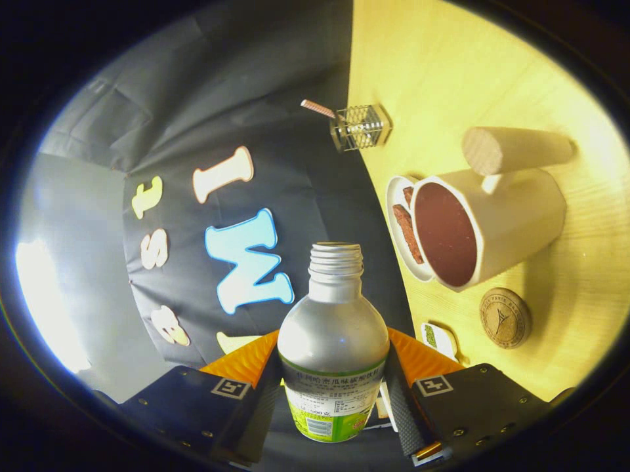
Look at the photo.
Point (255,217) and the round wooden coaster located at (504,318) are 68.6 centimeters apart.
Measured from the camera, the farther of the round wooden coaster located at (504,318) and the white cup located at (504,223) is the round wooden coaster.
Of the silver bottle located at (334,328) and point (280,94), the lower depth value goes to the silver bottle located at (334,328).
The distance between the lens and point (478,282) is 8.7 centimeters.
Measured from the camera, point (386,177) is 49.5 centimeters away.
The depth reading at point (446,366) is 7.2 centimeters.
